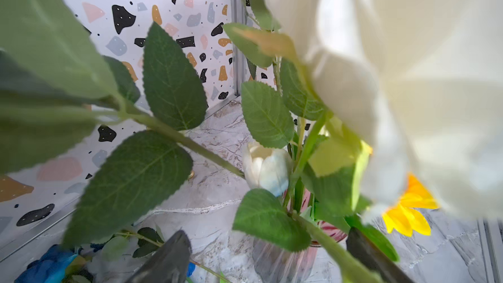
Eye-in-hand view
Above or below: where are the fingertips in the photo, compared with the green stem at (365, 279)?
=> above
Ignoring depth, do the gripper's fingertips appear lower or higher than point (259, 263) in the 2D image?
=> higher
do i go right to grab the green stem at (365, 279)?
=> yes
